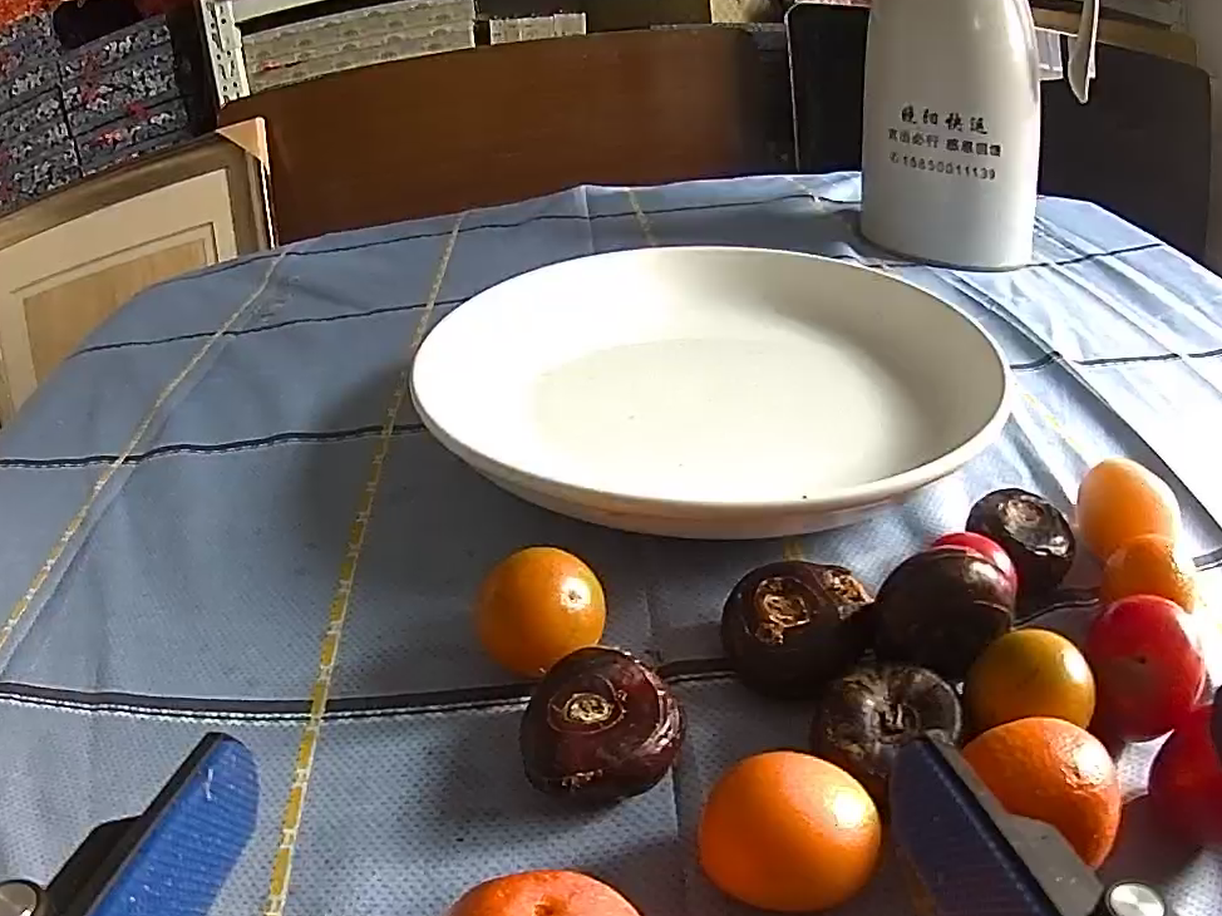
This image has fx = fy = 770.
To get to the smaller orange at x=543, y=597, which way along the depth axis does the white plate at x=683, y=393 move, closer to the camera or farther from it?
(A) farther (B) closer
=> (B) closer
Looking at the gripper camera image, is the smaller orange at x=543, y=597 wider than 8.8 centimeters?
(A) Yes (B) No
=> (B) No
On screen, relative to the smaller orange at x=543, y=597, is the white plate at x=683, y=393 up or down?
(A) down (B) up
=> (B) up
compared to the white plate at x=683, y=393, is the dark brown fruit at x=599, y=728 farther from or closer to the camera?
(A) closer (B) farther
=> (A) closer
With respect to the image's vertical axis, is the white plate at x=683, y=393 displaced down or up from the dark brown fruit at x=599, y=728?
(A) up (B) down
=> (A) up
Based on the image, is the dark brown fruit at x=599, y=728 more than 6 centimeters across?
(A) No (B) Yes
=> (A) No
